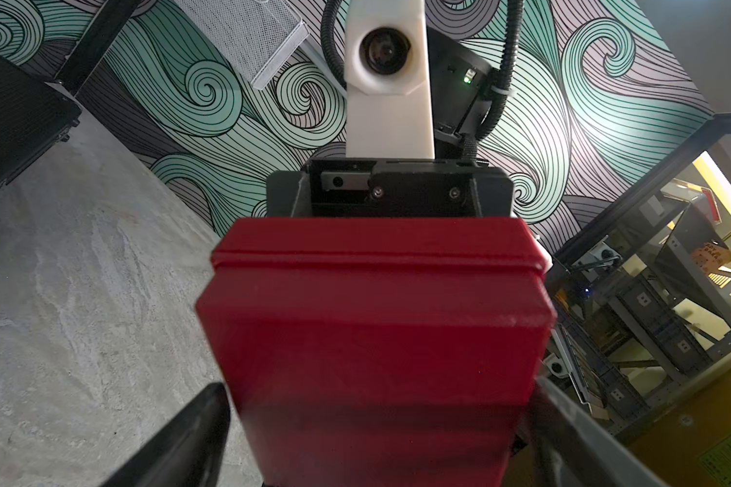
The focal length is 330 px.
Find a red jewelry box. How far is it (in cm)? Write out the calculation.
Location: (374, 337)
Edge pixels: (213, 353), (542, 353)
Size in pixels = 542 − 213 = 329 px
Actual size ≈ 8.6 cm
Depth = focal length × actual size ÷ size in pixels = 330 × 8.6 ÷ 329 = 8.6 cm
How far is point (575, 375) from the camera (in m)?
0.64
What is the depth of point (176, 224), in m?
0.63
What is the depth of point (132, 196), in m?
0.59
